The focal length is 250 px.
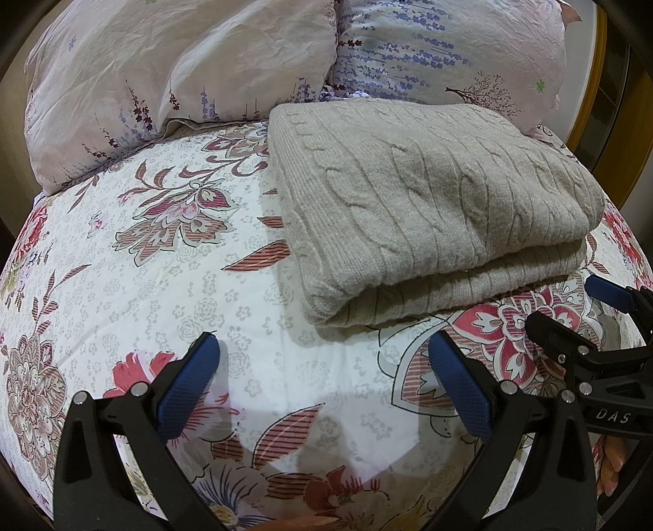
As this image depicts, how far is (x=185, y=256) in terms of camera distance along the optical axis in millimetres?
140

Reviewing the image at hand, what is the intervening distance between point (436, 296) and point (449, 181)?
0.180 feet

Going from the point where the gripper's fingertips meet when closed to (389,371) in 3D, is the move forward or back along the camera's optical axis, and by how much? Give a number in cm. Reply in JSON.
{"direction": "back", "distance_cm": 2.6}

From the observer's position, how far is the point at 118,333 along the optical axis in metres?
0.106

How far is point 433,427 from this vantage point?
87 millimetres

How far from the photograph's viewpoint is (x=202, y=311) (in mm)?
118

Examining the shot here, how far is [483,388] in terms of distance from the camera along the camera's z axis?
0.064m

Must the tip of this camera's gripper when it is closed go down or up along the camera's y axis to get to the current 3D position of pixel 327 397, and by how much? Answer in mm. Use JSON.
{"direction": "down", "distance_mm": 19}

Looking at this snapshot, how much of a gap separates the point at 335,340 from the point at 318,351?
11 mm

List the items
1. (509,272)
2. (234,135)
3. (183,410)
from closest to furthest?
(183,410) → (509,272) → (234,135)

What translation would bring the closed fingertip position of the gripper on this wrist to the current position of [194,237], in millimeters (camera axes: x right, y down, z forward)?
(-87, -55, 19)

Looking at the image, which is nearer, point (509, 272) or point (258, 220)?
point (509, 272)

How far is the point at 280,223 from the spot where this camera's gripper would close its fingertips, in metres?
0.074

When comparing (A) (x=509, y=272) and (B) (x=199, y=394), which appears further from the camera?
(A) (x=509, y=272)

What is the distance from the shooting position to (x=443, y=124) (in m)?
0.146

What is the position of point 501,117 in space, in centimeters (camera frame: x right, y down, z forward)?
(17.2, -14.7, 16.6)

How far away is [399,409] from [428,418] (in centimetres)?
1.5

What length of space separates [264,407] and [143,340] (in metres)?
0.077

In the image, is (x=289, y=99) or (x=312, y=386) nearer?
(x=312, y=386)

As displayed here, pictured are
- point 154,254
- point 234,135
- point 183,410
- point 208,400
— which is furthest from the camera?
point 234,135

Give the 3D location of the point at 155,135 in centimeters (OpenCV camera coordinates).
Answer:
(-21.9, -17.0, 23.5)

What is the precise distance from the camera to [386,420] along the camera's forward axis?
0.089 metres

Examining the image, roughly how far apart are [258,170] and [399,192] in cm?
14.1

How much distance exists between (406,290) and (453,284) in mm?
27

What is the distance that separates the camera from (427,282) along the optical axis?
112 mm

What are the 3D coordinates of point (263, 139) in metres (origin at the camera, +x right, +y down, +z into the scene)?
(-0.064, -0.133, 0.231)

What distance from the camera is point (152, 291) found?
12.4 centimetres
